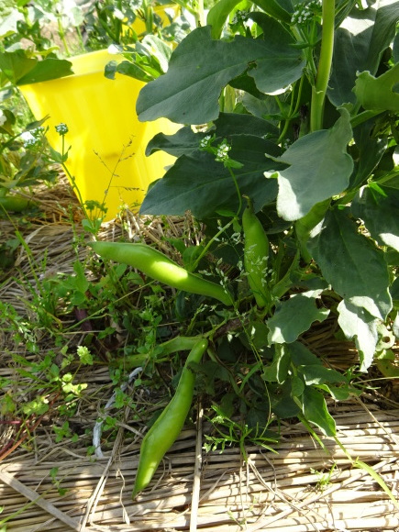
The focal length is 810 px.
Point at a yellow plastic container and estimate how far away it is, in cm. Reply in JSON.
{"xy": [102, 132], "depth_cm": 102.2}
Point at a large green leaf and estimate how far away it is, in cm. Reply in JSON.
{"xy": [216, 72], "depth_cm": 69.4}
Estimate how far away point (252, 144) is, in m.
0.731
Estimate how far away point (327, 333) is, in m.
0.836
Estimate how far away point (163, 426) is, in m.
0.746
